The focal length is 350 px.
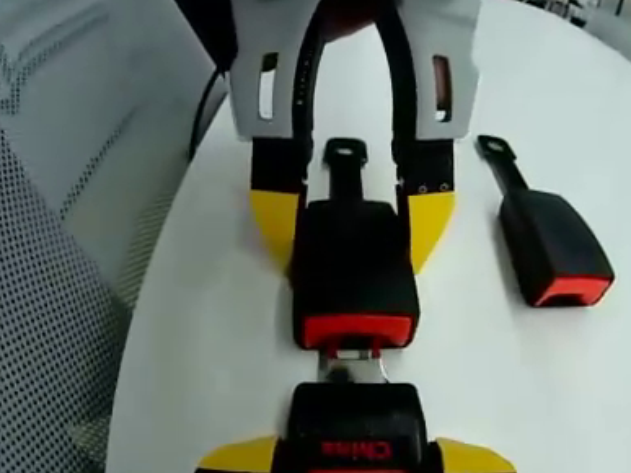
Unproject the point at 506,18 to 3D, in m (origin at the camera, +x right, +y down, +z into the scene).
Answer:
(0.493, -0.614, 0.702)

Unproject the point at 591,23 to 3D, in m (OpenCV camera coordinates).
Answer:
(1.304, -1.123, 1.056)

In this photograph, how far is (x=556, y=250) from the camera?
146 millimetres

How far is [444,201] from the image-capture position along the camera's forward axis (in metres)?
0.150

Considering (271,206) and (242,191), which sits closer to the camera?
(271,206)

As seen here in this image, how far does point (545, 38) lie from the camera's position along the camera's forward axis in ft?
2.019

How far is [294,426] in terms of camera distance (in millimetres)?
105

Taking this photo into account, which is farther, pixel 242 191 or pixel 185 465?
pixel 242 191

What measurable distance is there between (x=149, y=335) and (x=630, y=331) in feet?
0.927

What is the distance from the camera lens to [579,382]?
0.130 meters

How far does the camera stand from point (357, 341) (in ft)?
0.461

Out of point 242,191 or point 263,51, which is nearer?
point 263,51

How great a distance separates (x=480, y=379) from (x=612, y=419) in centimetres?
8.8

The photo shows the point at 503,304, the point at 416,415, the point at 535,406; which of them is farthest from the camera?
the point at 503,304

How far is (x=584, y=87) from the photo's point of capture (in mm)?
409

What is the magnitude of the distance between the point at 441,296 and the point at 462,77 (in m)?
0.107

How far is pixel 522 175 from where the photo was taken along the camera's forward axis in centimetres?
21.9

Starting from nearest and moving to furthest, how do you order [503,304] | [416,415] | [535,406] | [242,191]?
[416,415]
[535,406]
[503,304]
[242,191]

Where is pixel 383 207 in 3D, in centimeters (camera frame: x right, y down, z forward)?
(3.5, -1.5, 17.6)

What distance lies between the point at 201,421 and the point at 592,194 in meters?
0.323

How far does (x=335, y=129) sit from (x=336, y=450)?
23.0cm

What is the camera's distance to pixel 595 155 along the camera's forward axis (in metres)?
0.267

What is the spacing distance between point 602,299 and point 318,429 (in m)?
0.191
